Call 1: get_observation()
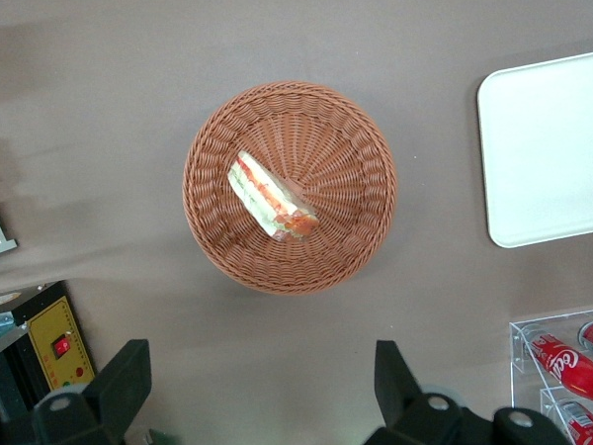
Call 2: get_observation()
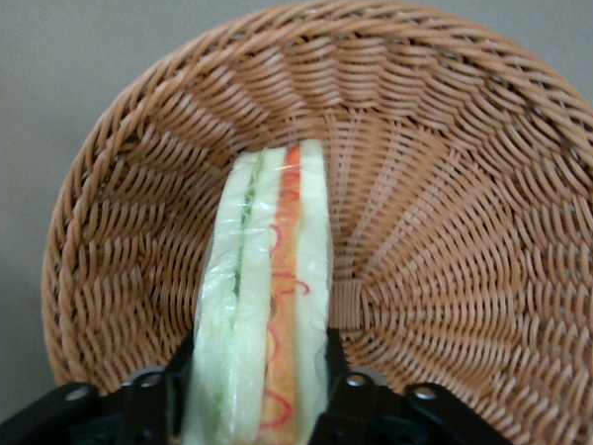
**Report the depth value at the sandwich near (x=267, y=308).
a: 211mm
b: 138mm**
b

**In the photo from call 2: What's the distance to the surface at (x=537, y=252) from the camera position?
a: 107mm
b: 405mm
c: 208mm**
c

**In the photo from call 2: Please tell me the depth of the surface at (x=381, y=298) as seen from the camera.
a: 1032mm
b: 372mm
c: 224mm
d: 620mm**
c

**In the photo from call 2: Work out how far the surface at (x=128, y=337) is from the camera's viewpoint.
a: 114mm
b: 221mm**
b

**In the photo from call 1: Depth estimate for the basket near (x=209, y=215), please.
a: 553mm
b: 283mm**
a

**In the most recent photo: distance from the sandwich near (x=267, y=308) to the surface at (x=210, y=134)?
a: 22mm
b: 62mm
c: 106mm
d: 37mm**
c

